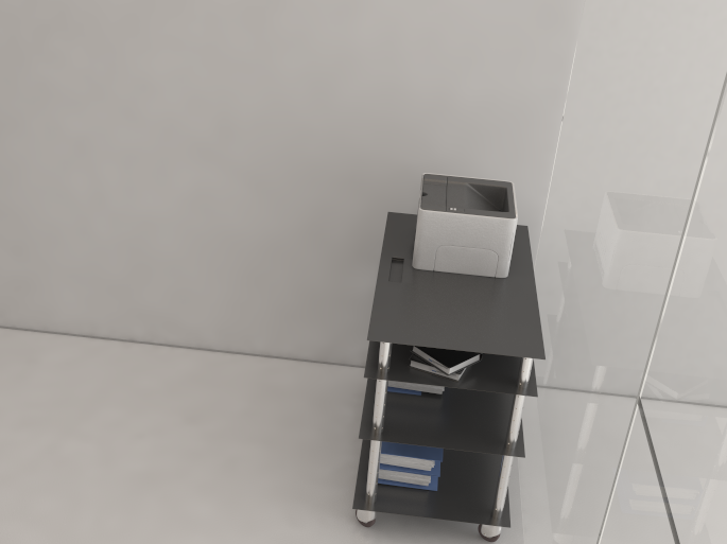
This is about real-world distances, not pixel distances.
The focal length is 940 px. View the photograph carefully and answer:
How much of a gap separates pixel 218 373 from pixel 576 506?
6.83 ft

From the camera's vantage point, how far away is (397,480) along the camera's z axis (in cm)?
345

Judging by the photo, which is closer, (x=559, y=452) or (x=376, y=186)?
(x=559, y=452)

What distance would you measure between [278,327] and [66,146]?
121cm

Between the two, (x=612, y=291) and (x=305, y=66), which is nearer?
(x=612, y=291)

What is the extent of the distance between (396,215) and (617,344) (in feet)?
5.32

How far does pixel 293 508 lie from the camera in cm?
350

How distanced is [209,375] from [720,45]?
291cm

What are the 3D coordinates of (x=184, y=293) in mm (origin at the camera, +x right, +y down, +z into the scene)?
(-815, 97, 4266)

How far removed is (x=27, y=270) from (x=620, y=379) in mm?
2972

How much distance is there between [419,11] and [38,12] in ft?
4.87

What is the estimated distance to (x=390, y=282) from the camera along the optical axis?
333 cm

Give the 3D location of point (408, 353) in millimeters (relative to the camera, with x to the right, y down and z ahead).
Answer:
(152, 279, 3201)

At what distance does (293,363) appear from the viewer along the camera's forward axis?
14.3 ft

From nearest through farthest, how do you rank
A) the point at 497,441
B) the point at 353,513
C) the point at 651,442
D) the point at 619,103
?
the point at 651,442 → the point at 619,103 → the point at 497,441 → the point at 353,513

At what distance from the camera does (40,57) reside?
381 cm

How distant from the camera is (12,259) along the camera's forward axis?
168 inches

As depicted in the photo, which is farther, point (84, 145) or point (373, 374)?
point (84, 145)

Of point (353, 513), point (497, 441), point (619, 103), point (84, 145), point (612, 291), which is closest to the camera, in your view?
point (612, 291)

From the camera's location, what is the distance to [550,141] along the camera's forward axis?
3.78m

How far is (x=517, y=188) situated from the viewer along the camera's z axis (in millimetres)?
3884

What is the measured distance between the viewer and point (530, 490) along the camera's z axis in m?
3.43

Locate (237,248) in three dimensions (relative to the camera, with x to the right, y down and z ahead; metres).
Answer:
(-0.55, -0.10, 4.13)
